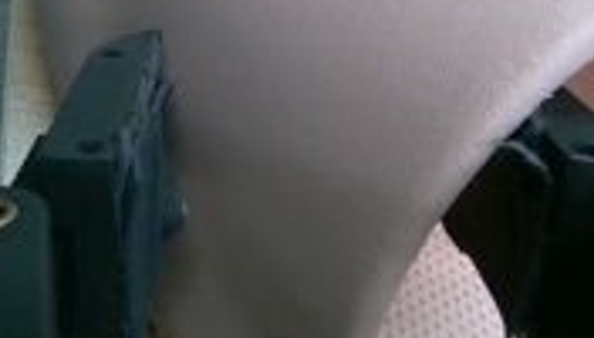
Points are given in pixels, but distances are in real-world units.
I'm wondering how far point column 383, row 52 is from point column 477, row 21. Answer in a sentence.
Going straight from point column 477, row 21 to point column 383, row 52 covers 1.1cm.
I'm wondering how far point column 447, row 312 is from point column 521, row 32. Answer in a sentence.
Going straight from point column 521, row 32 to point column 447, row 312 covers 6.3cm.
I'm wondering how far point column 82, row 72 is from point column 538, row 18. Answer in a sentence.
Going straight from point column 538, row 18 to point column 82, row 72 covers 5.4cm.
